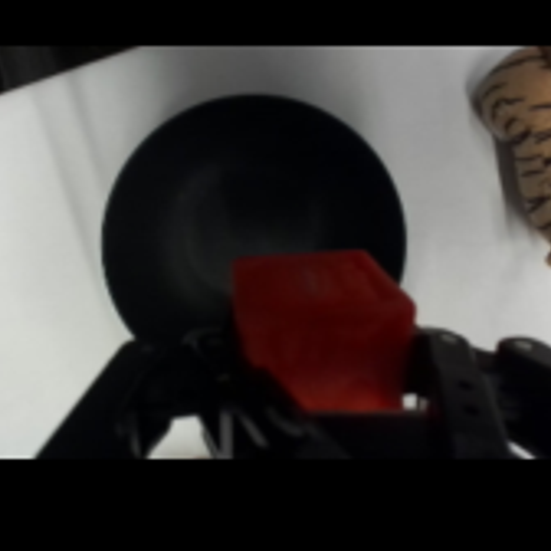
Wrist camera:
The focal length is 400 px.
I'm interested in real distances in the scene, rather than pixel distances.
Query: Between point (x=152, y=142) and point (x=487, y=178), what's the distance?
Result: 0.228 m
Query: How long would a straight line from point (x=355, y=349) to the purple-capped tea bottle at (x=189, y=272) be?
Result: There isn't a purple-capped tea bottle in this view.
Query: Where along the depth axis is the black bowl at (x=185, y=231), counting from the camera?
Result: 0.281 m
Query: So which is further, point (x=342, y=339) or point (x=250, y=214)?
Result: Point (x=250, y=214)
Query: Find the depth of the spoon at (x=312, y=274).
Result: The camera can't see the spoon from here.
